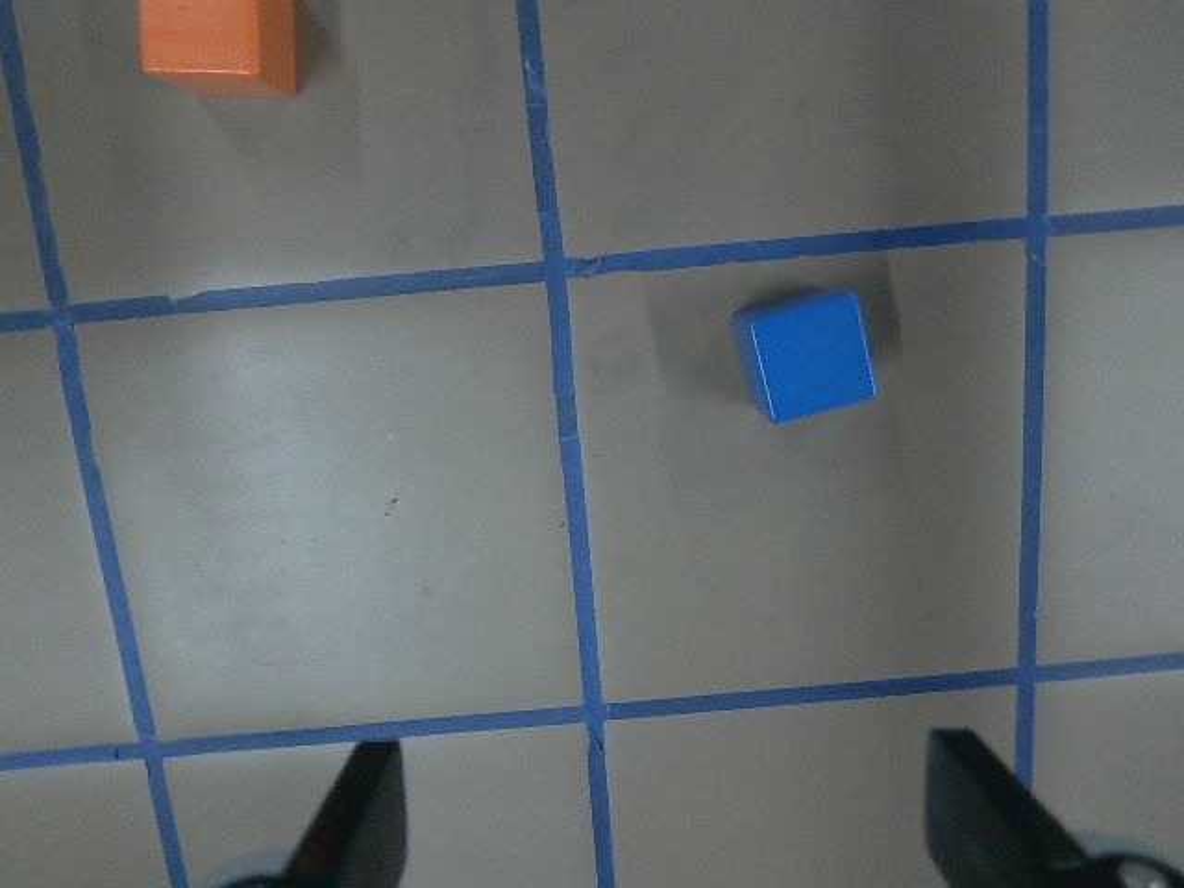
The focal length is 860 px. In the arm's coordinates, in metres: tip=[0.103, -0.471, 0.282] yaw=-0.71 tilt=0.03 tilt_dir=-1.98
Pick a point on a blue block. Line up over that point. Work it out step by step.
Blue block: at (803, 343)
Where the gripper would land: (615, 478)
Offset right in the image ≈ 0.083 m
Offset up in the image ≈ 0.069 m
Image right, in the arm's axes = (cos(yaw), sin(yaw)) = (cos(-0.71), sin(-0.71)) = (0.758, -0.652)
Image up, in the arm's axes = (-sin(yaw), cos(yaw)) = (0.652, 0.758)
Move = offset right · image right + offset up · image up = 0.083 · (0.758, -0.652) + 0.069 · (0.652, 0.758) = (0.108, -0.002) m
Target = tip + move = (0.103, -0.471) + (0.108, -0.002) = (0.211, -0.473) m
Length of the move = √(0.108² + (-0.002)²) = 0.108 m
Lined up to begin with (within 0.02 m)? 0.108 ≥ 0.02, so no
